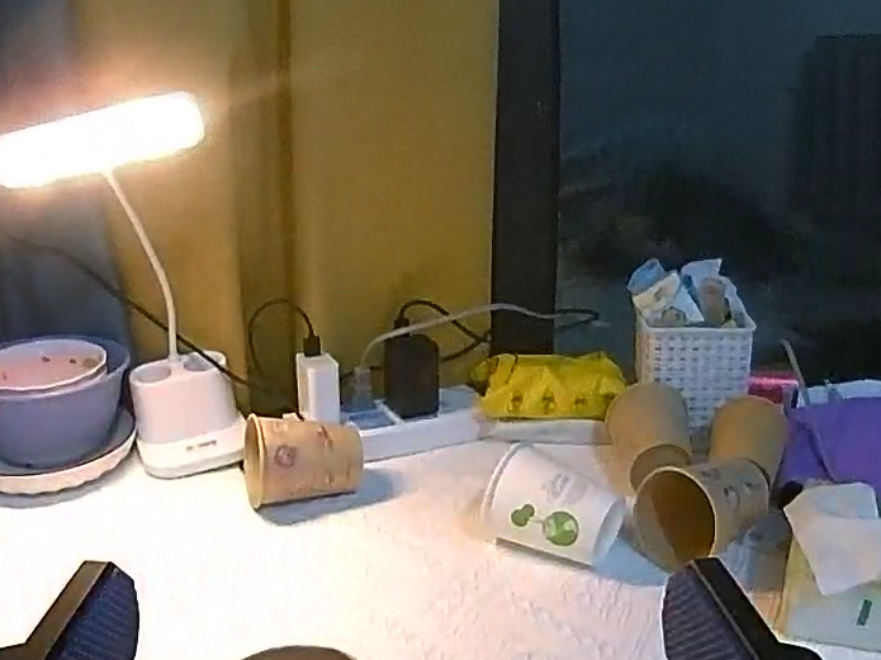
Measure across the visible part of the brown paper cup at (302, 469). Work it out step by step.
Real span ≈ 6.1 cm
Endpoints: (301, 499), (304, 420)
Span in the image = sqrt((304 - 301)^2 + (499 - 420)^2) = 79 px
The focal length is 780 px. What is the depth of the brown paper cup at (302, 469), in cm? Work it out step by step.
Depth = focal length * real span / span in the image = 780 * 6.1 / 79 = 60.2 cm
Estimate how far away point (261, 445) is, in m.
0.565
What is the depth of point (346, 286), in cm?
69.5
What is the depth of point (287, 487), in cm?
57.9
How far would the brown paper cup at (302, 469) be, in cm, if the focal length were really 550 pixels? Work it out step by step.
Depth = focal length * real span / span in the image = 550 * 6.1 / 79 = 42.5 cm
